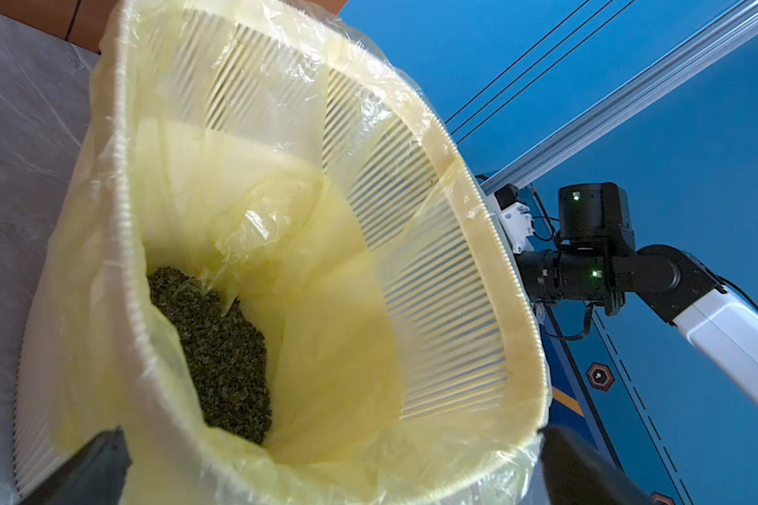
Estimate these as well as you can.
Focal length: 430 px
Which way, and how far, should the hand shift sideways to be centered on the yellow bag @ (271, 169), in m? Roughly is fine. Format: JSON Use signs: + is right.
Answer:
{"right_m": -0.05}
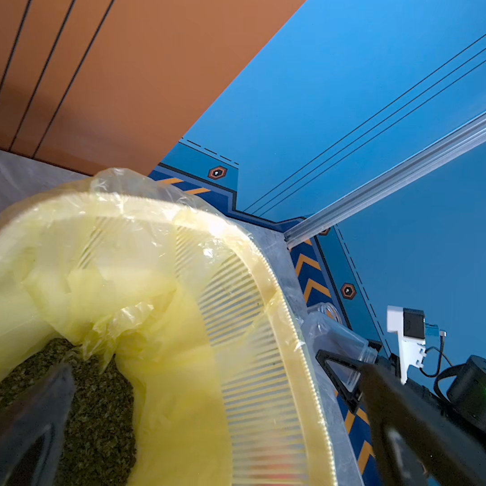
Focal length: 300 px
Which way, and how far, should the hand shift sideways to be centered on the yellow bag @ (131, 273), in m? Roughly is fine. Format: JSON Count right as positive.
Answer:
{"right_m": -0.09}
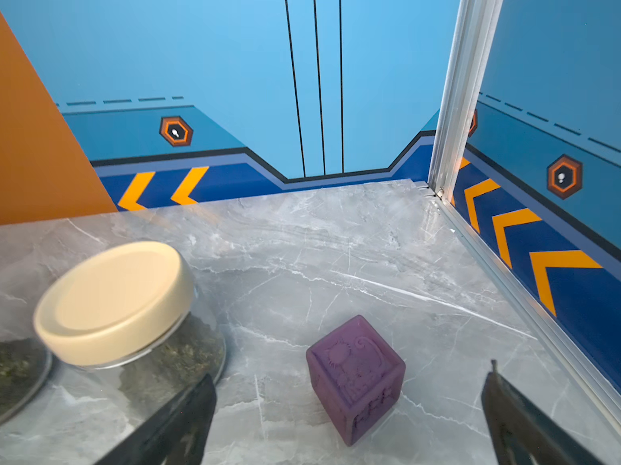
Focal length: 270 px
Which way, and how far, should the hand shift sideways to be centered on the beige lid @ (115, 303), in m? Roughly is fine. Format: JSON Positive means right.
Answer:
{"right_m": -0.15}
